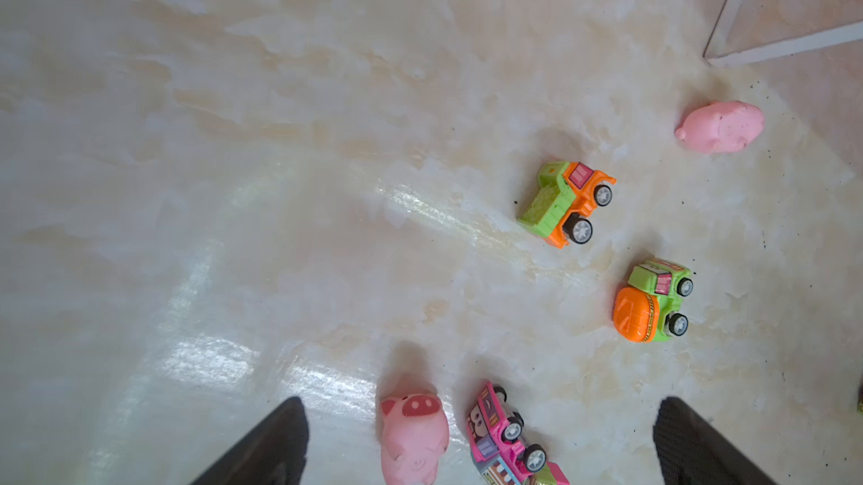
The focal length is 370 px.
Could you tell me whether the pink pig at [415, 420] would fit into a gap 2 centimetres wide? -> No
Give me the range from the camera to the pink pig at [415, 420]. Answer in centimetres. Reply in plain English. -> The pink pig at [415, 420] is at a depth of 17.6 centimetres.
